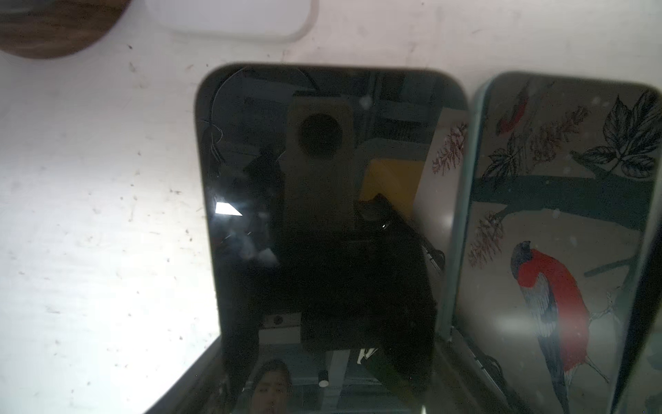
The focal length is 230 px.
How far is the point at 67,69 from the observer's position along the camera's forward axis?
10.1 cm

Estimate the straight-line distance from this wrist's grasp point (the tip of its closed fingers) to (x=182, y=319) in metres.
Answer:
0.07

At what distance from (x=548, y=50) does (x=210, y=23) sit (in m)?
0.14

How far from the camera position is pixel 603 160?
0.291 ft

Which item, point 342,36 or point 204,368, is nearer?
point 204,368

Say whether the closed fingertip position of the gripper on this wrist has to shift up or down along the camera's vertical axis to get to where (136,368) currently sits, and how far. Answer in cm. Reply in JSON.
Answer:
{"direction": "down", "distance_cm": 2.1}

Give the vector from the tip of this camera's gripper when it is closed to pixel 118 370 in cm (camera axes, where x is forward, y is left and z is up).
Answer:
(1.2, 9.6, -2.2)

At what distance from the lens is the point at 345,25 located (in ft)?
0.32

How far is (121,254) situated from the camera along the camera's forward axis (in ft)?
0.34

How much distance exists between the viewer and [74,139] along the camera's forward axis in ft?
0.34

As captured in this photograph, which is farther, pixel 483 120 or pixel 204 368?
pixel 483 120

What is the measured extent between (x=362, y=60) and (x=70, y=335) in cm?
17.5

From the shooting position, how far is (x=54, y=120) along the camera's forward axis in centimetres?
10.2

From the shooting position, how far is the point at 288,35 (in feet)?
0.31

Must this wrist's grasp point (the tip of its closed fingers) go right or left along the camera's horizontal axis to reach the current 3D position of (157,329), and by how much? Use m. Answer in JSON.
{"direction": "left", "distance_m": 0.078}

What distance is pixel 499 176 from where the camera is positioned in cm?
9.1

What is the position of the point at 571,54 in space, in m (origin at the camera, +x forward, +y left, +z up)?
(0.097, -0.101, 0.058)

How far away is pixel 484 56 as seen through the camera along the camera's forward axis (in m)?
0.10

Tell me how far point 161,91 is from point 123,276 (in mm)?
79

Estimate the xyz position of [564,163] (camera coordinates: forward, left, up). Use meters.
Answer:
(0.090, -0.091, 0.014)

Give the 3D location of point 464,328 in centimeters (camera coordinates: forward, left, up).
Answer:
(9.5, -5.5, -4.8)

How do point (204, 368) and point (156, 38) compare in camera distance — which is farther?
point (156, 38)

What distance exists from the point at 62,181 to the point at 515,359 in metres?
0.21

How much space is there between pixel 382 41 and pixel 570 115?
0.253ft

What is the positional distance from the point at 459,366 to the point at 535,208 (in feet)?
0.21
